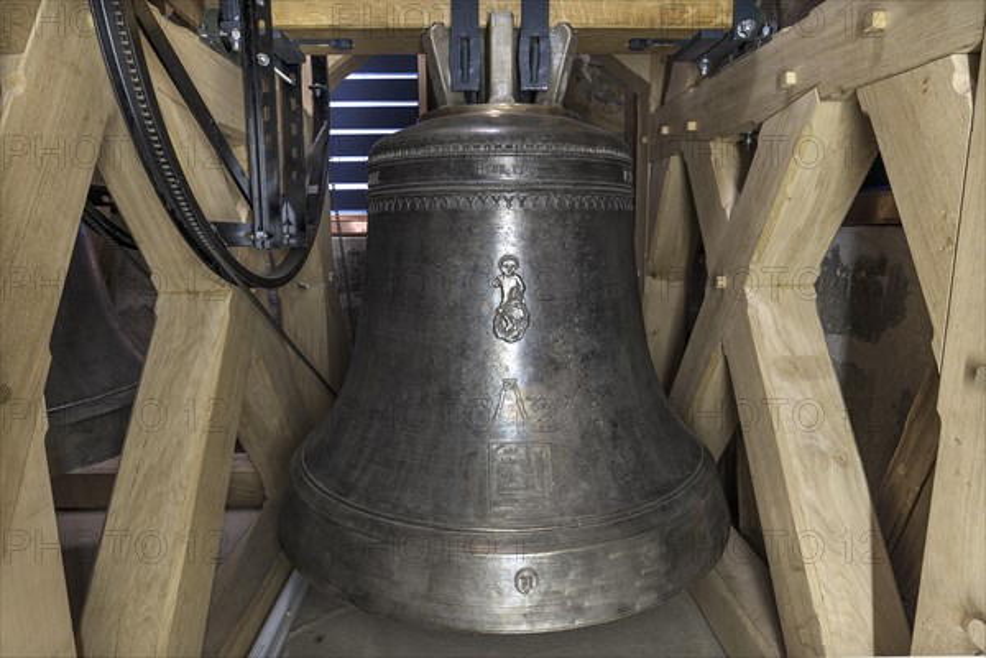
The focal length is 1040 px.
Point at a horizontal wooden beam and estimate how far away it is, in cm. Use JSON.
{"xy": [105, 474], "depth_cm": 337.8}
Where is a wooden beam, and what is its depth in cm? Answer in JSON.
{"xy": [761, 282], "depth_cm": 214.9}
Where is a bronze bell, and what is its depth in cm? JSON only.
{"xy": [503, 385], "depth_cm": 191.9}
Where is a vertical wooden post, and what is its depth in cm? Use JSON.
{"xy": [166, 438], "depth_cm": 202.0}
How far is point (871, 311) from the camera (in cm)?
249.6
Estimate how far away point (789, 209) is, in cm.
204.8
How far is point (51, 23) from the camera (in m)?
1.65
